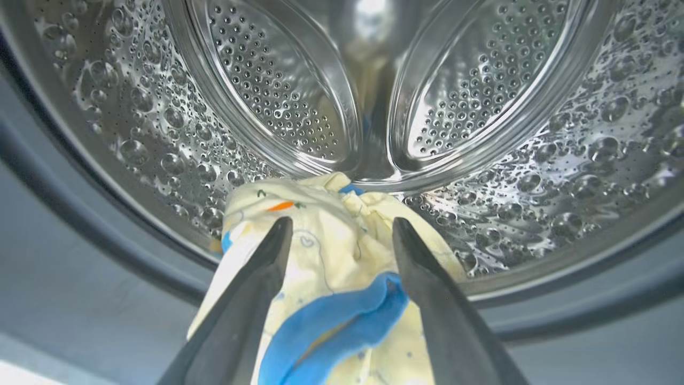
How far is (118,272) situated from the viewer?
0.478 feet

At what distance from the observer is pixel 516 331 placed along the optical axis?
0.447ft

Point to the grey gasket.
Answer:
[80, 224]

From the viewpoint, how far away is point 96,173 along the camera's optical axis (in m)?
0.155

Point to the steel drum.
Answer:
[160,134]

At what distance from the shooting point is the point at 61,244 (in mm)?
125

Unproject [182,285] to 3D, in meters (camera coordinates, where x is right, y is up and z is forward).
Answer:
(-0.107, -0.066, 0.171)

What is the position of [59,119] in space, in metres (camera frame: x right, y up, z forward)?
(-0.163, 0.039, 0.140)

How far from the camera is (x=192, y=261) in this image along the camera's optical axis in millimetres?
184

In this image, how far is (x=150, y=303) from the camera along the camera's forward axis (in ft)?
0.494

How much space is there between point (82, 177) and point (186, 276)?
86 millimetres

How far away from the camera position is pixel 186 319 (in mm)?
158

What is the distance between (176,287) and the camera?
16.7 centimetres

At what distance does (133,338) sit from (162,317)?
0.018 metres
